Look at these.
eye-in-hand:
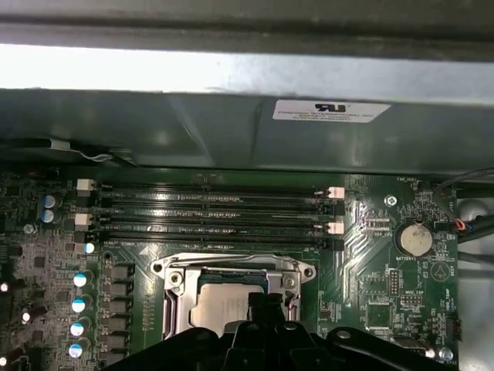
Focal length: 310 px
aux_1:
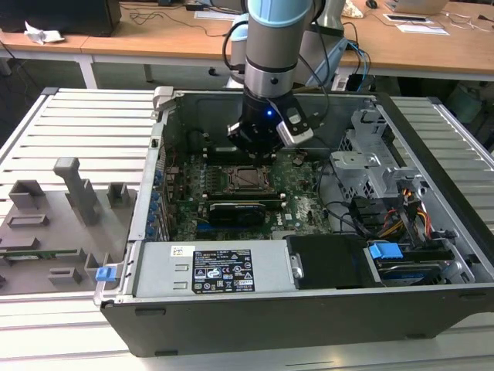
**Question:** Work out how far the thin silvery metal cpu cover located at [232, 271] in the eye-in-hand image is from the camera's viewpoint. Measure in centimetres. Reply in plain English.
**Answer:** Around 18.8 cm.

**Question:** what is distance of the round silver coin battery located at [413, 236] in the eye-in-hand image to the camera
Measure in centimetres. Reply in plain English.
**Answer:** Depth: 18.8 cm.

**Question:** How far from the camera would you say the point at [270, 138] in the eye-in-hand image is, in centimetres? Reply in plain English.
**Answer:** That's 12.1 cm.

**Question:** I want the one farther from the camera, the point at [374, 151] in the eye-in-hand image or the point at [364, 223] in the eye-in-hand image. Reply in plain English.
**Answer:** the point at [364, 223] in the eye-in-hand image

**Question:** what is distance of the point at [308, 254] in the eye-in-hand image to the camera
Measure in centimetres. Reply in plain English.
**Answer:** The point at [308, 254] in the eye-in-hand image sits about 19.2 cm away.

